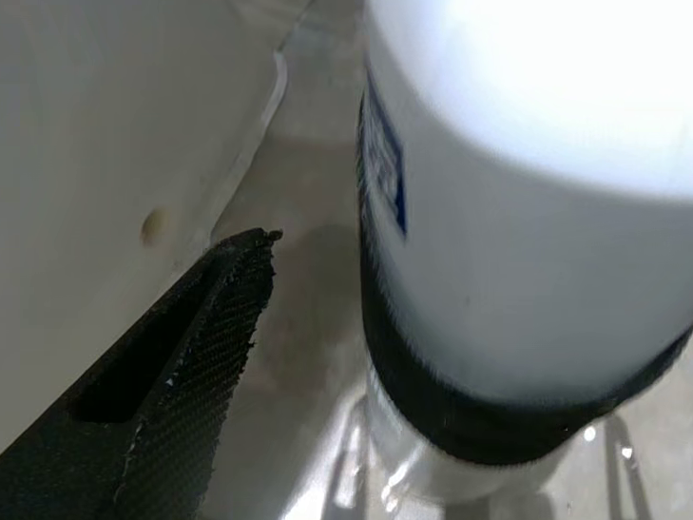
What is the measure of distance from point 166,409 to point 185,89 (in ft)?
0.647

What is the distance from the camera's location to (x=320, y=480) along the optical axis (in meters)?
0.251

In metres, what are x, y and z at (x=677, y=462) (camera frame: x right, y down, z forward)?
(0.149, 0.092, 0.254)

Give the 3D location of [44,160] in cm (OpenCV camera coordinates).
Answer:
(-8.8, -2.9, 20.0)

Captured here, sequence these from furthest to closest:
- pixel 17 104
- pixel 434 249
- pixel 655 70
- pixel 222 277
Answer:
pixel 17 104
pixel 222 277
pixel 434 249
pixel 655 70

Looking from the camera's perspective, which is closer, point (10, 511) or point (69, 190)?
point (10, 511)

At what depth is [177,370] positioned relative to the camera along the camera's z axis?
8.5cm

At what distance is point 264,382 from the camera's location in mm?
270

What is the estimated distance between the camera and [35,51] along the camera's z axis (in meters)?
0.185

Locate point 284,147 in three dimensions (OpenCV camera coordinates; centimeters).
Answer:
(-3.0, -5.5, 31.8)

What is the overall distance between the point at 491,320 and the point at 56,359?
0.204m

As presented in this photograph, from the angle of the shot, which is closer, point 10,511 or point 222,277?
point 10,511

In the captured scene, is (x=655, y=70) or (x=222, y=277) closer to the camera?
(x=655, y=70)

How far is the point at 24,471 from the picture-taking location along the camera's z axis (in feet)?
0.238

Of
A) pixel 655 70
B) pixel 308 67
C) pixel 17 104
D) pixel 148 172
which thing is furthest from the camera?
pixel 308 67

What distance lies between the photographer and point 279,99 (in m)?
0.329

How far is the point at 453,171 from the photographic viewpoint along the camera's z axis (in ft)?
0.194

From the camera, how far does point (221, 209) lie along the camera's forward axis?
305 millimetres

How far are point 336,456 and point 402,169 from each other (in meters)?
0.210

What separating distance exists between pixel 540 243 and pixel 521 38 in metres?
0.020

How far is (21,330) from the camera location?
216 millimetres

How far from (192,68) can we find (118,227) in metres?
0.069
